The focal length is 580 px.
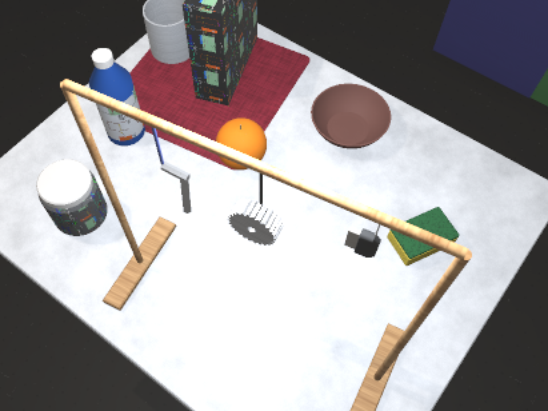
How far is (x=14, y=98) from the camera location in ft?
7.32

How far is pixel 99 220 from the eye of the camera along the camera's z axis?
89.2 centimetres

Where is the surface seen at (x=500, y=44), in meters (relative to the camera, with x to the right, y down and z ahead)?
(0.825, -0.583, 2.188)

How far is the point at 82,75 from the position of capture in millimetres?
2296

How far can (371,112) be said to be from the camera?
3.340ft

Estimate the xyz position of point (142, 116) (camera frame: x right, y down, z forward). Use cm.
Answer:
(-11.8, -7.9, 51.6)

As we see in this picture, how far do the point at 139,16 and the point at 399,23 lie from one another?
1.09 meters

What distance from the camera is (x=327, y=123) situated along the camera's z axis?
1.02 meters

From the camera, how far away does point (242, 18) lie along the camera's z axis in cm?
97.8

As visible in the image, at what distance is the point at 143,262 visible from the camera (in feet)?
2.84

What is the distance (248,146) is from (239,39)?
0.21 metres

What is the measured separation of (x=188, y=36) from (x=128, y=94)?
0.13 meters

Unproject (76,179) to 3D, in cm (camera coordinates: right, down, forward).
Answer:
(-28.9, -3.8, 83.8)

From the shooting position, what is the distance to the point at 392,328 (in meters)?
0.82

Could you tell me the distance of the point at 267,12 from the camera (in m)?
2.49
